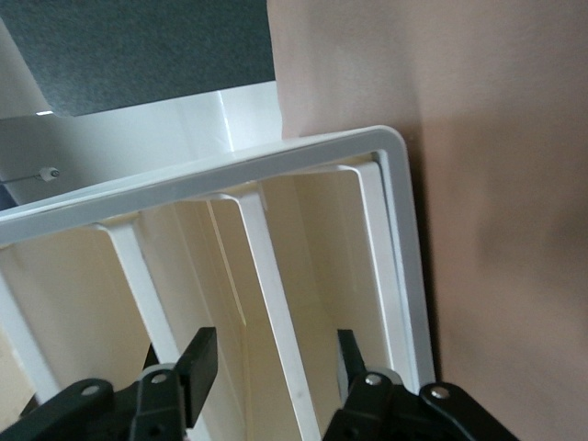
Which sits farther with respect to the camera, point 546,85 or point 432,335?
point 432,335

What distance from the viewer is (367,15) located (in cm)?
21.7

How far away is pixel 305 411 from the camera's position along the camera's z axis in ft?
0.722

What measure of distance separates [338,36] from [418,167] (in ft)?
0.458

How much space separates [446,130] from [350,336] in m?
0.104

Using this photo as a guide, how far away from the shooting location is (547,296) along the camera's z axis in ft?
0.420

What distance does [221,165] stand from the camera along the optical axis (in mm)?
173

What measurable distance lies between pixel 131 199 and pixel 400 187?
0.140m

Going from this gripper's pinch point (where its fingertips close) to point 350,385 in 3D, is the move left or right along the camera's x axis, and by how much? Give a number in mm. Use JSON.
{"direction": "right", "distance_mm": 29}

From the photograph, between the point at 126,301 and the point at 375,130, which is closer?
the point at 375,130

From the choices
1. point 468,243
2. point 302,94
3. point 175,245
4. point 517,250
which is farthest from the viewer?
point 302,94

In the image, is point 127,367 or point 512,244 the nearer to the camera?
point 512,244

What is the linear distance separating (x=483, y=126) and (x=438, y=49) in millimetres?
44

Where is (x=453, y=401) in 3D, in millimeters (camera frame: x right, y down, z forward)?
(45, 51, 102)

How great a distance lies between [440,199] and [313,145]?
0.072 meters

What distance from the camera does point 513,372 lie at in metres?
0.157

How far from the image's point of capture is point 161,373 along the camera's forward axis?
121mm

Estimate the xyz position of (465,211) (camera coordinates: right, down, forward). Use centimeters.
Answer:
(7.9, -0.6, 16.5)

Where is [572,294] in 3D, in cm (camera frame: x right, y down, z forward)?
(9.2, 2.3, 11.7)

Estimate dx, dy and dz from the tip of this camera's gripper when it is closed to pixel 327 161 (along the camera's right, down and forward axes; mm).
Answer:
(26, -95, 20)

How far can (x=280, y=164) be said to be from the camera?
0.179m

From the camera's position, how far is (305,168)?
184 mm

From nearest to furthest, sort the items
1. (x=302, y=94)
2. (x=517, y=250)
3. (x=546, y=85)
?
1. (x=546, y=85)
2. (x=517, y=250)
3. (x=302, y=94)

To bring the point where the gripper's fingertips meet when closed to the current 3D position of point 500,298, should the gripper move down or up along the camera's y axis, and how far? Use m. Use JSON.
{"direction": "up", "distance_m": 0.030}

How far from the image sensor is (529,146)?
121 mm

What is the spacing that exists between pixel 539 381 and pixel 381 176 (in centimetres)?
11.7

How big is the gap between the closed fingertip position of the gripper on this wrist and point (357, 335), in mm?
179
